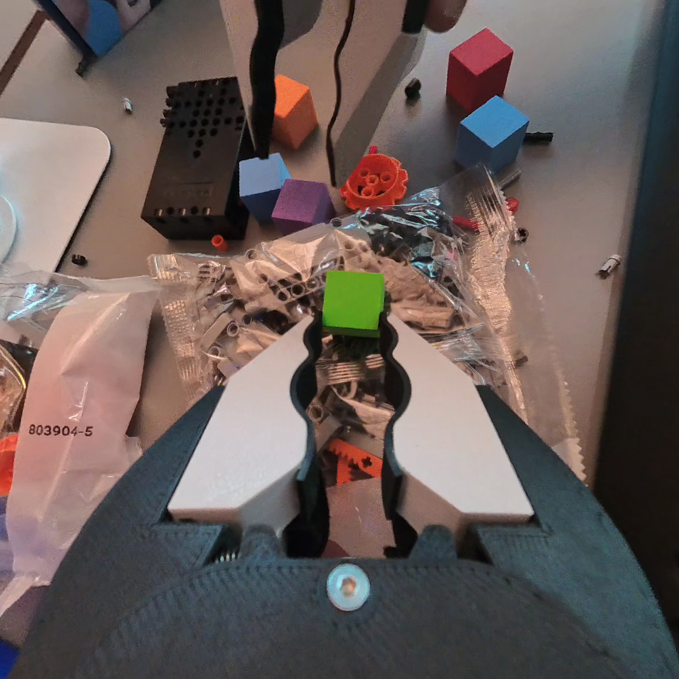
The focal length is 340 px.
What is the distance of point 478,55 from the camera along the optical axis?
19.3 centimetres

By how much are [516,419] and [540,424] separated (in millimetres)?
85

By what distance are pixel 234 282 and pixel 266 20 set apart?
10.8cm

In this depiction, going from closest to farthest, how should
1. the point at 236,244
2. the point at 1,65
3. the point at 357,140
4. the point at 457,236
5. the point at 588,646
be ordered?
the point at 588,646 < the point at 357,140 < the point at 457,236 < the point at 236,244 < the point at 1,65

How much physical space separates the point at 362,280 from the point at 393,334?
0.039 meters

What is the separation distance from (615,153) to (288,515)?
9.58 inches

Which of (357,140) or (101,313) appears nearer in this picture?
(357,140)

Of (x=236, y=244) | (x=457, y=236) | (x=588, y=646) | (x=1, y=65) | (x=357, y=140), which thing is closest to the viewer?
(x=588, y=646)

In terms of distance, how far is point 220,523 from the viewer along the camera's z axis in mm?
61

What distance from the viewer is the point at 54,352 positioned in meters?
0.177

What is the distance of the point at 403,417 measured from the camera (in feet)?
0.268

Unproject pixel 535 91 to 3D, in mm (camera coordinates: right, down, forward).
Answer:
(120, -150, 207)

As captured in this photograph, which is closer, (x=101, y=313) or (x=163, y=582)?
(x=163, y=582)

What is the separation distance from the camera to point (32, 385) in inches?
6.75

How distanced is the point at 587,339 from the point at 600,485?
6.8cm

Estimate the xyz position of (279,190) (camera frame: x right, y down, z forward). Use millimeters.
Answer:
(-34, -84, 197)

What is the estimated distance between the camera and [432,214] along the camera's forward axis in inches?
7.26

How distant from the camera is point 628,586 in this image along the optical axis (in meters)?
0.050

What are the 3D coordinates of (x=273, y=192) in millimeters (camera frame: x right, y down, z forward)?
(-38, -84, 199)

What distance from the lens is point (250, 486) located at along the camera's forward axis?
6.7cm

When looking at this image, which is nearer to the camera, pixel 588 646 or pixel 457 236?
pixel 588 646

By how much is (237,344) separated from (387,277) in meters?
0.085

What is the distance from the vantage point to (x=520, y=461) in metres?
0.070
